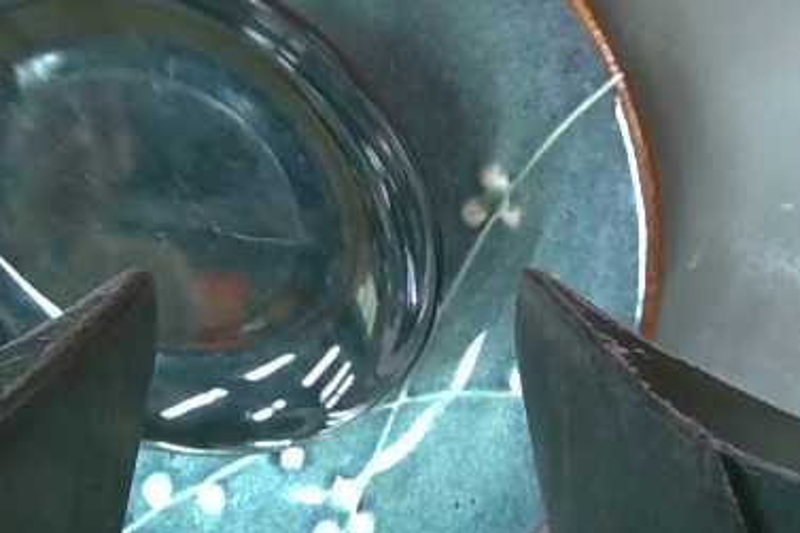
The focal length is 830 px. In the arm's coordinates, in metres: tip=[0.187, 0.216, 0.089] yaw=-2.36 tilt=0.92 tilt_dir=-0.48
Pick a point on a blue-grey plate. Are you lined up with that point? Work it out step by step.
Blue-grey plate: pixel (353, 531)
Spot straight below the gripper: (402, 266)
Gap right in the picture ≈ -0.020 m
Gap up in the picture ≈ -0.074 m
Picture right, in the arm's axes = (cos(yaw), sin(yaw)) = (cos(-2.36), sin(-2.36)) = (-0.710, -0.704)
Picture up, in the arm's axes = (-sin(yaw), cos(yaw)) = (0.704, -0.710)
Move = gap right · picture right + gap up · picture up = -0.020 · (-0.710, -0.704) + (-0.074) · (0.704, -0.710) = (-0.038, 0.067) m
Goal = tip + move = (0.187, 0.216) + (-0.038, 0.067) = (0.149, 0.283) m
Distance to move = √((-0.038)² + 0.067²) = 0.077 m
Lined up (within 0.02 m)? 0.077 ≥ 0.02, so no
